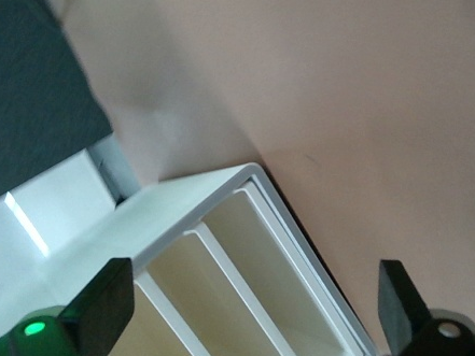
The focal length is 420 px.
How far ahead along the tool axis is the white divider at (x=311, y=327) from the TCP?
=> About 0.34 meters.
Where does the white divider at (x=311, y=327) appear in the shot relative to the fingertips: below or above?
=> Below.
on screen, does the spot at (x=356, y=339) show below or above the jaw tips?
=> Below.
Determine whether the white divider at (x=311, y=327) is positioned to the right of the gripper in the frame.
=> Yes.
